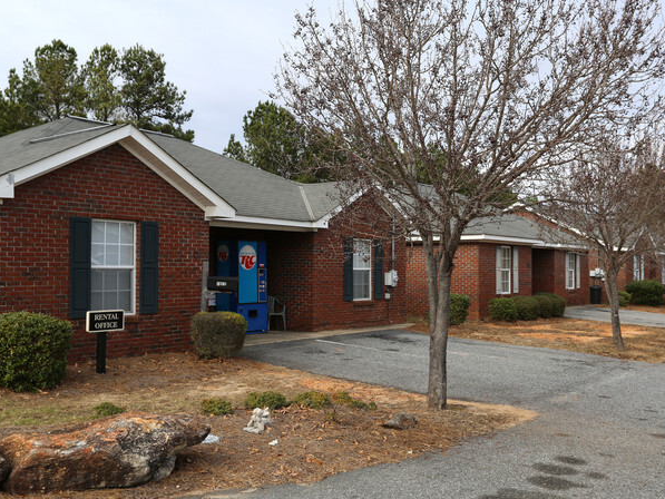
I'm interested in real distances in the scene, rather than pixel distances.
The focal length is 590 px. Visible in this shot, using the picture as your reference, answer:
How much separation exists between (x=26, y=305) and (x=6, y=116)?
22570 mm

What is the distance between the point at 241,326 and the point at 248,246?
4.18 metres

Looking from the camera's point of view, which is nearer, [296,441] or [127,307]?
[296,441]

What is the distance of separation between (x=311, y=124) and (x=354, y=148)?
653 mm

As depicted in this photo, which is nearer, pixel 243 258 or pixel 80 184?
pixel 80 184

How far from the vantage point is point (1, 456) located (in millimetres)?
4572

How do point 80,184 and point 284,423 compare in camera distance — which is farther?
point 80,184

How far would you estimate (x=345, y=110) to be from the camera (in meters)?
7.56

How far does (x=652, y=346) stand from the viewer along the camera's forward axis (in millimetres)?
14993

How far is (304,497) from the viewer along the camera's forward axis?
4.70m

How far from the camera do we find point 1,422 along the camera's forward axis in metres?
6.63

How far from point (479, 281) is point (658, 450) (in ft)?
46.4

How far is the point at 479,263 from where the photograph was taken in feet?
66.6

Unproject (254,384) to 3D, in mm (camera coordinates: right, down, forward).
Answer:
(-1213, 2107, 9167)

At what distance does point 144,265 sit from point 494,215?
675 cm

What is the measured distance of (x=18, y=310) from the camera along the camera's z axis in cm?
937

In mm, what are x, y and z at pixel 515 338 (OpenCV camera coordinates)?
(4981, 2414, 15946)

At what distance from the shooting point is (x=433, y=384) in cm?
777

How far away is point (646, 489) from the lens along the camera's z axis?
5.04 meters

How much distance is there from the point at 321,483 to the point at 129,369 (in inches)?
233

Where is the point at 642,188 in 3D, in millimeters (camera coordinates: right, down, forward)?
(7203, -1412, 13562)

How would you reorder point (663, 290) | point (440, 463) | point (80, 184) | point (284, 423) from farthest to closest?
point (663, 290) → point (80, 184) → point (284, 423) → point (440, 463)

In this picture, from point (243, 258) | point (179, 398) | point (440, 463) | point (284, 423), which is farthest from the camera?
point (243, 258)
